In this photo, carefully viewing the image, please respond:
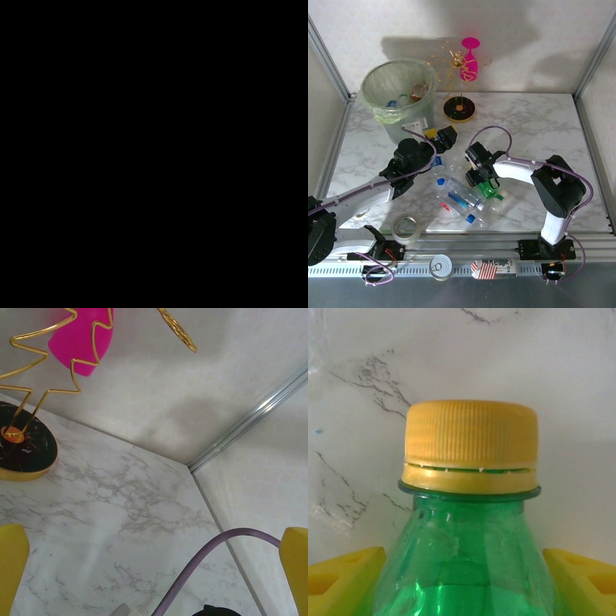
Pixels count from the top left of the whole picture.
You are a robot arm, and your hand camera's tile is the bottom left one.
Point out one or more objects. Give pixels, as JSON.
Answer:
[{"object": "purple cable", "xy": [203, 554]}]

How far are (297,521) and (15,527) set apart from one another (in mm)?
711

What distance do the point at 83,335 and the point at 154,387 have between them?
23.6 cm

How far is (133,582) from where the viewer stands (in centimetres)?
40.3

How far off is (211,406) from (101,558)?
49.9 centimetres

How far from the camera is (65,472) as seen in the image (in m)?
0.453

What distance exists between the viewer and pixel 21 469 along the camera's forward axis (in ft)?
1.202

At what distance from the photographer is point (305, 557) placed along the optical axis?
0.081 m

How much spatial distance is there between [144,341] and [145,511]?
347 millimetres

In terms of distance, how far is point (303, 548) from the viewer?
82 mm

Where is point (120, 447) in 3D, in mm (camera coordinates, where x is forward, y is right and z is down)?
(643, -84, -37)

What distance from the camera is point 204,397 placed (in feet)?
2.187

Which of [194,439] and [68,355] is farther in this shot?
[194,439]

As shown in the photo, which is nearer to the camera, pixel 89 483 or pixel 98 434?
pixel 89 483

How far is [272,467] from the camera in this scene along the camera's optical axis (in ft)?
2.377

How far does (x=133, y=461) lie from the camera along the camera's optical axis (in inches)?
25.27

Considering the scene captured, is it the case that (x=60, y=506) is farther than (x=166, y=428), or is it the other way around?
(x=166, y=428)

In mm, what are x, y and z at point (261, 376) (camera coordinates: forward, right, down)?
(672, 288, -230)
